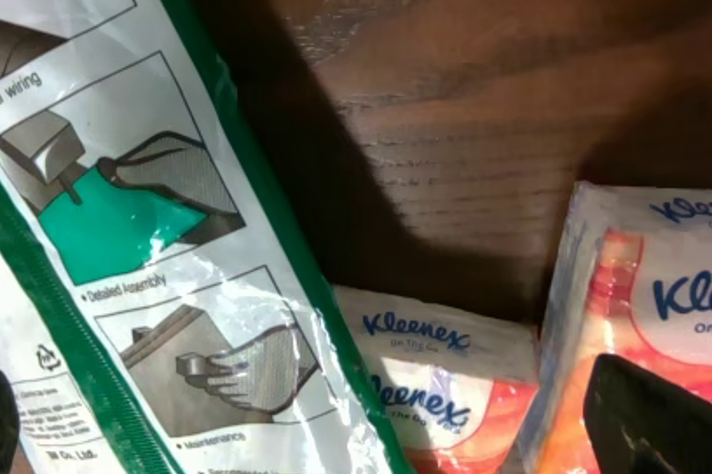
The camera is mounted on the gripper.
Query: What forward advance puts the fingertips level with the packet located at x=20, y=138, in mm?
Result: Around 44 millimetres.
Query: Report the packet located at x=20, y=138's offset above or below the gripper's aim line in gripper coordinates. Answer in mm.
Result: 34 millimetres up.
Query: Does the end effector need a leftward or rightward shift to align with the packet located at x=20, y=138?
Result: Left.
